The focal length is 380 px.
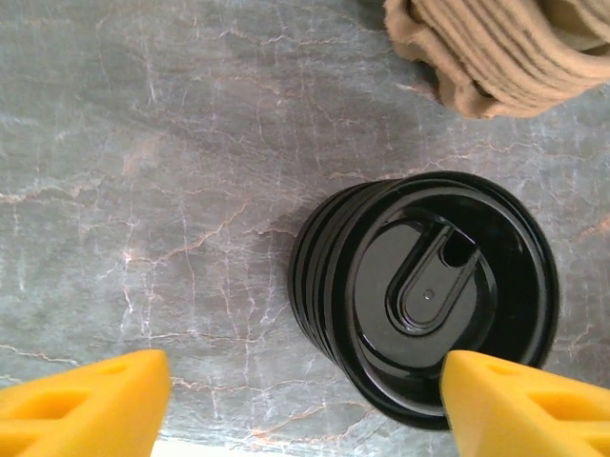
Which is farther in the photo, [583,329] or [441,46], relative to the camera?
[583,329]

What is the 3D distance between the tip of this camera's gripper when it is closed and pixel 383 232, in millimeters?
66

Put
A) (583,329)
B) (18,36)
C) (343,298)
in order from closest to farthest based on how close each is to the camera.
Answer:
1. (343,298)
2. (18,36)
3. (583,329)

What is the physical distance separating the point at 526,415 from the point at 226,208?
0.475 ft

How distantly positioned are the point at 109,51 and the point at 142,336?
12.8cm

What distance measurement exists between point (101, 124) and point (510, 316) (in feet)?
0.625

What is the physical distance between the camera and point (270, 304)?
0.184 m

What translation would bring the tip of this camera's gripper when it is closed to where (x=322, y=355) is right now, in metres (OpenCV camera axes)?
(0.010, 0.030, 0.098)

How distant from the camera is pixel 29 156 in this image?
15.5 cm

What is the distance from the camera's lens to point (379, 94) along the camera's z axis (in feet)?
0.686

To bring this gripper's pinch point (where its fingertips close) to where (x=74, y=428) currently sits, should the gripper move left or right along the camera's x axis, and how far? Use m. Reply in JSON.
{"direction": "left", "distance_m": 0.036}

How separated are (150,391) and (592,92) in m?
0.330

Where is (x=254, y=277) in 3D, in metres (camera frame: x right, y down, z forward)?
(-0.023, 0.023, 0.182)

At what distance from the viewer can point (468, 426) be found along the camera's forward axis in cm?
8.0

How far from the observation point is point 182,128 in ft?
0.573

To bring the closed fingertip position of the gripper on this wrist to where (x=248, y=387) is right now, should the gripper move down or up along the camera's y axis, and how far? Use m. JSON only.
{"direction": "down", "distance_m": 0.041}

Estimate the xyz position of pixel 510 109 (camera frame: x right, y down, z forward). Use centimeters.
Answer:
(9.5, -5.4, 16.7)

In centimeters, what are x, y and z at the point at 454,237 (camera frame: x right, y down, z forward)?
(6.0, 0.3, 14.7)

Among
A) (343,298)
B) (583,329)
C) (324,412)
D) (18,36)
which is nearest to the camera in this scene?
(343,298)

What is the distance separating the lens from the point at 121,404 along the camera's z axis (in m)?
0.071

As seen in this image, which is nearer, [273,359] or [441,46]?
[441,46]

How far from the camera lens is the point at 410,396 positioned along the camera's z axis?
13.3 cm

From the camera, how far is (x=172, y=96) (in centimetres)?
17.4

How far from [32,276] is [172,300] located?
56 millimetres

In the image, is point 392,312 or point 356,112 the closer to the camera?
point 392,312

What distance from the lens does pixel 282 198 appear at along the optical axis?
18.9cm

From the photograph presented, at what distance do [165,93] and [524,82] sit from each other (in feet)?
0.507
